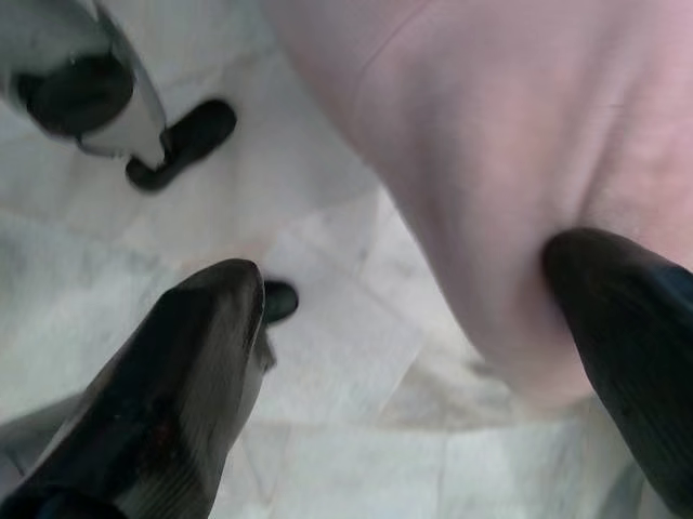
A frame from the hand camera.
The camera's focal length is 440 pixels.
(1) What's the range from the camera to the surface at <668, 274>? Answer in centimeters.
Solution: about 7 centimeters
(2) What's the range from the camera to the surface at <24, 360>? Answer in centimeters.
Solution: about 65 centimeters
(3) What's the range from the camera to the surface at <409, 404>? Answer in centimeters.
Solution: about 69 centimeters
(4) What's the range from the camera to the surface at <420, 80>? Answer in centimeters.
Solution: about 11 centimeters
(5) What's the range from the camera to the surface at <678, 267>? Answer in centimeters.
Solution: about 7 centimeters
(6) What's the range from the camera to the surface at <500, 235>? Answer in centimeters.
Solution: about 10 centimeters
